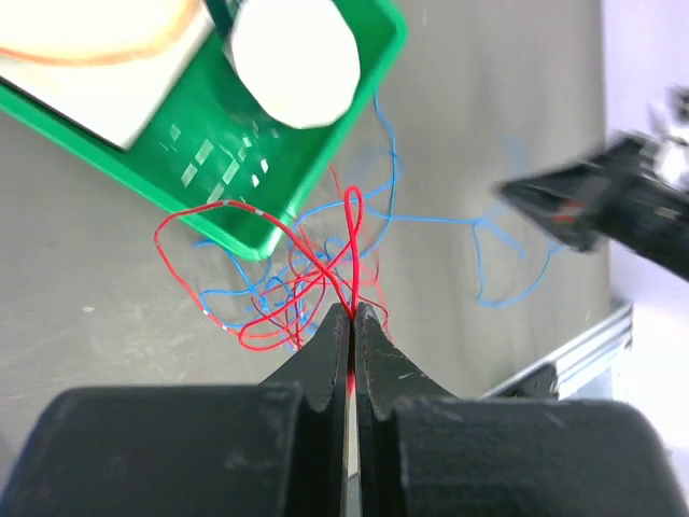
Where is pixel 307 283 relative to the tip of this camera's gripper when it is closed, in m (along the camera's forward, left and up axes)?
(0.270, 0.043, -0.005)

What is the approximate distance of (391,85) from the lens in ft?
1.415

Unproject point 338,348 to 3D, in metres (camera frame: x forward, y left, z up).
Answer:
(0.100, 0.003, -0.021)

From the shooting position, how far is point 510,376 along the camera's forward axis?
602mm

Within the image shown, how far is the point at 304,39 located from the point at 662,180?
12.15 inches

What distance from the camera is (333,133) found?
345 millimetres

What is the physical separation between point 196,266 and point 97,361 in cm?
10.9

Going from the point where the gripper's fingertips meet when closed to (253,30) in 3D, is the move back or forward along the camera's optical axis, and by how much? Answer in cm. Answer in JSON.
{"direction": "forward", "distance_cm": 10.0}

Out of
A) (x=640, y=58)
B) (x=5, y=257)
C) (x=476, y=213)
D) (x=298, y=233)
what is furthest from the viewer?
(x=640, y=58)

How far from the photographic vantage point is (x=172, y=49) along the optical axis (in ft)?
1.018

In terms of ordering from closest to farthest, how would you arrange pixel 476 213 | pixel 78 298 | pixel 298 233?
1. pixel 78 298
2. pixel 298 233
3. pixel 476 213

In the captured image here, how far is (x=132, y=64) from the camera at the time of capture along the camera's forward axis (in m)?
0.300

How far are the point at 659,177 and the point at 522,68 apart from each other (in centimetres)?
24.4

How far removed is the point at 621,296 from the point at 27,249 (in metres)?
0.829

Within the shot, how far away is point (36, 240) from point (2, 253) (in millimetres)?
22

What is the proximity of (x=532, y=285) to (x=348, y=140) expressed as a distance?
349mm

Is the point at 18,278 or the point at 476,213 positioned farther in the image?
the point at 476,213

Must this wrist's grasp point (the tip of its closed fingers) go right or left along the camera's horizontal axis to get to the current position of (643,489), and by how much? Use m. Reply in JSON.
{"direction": "right", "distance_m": 0.019}

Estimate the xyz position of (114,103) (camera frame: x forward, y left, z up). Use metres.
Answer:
(0.298, 0.168, 0.111)

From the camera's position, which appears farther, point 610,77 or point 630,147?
point 610,77

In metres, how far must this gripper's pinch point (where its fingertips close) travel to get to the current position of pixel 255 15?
0.200

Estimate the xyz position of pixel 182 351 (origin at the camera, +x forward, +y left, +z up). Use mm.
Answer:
(373, 149, -82)

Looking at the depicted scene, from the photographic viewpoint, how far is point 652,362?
28.68 inches

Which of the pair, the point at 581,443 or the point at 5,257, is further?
the point at 5,257

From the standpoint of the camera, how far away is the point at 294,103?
0.267 metres

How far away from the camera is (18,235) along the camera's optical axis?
0.302m

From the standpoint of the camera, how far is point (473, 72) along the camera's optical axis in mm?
482
